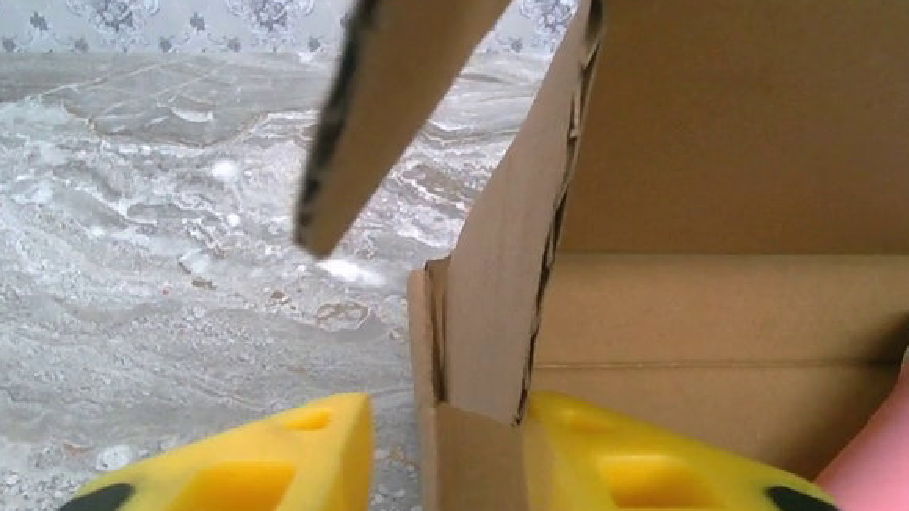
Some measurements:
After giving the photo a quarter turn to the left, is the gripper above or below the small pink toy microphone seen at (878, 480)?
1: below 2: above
1

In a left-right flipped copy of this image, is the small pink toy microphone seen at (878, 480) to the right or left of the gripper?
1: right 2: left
2

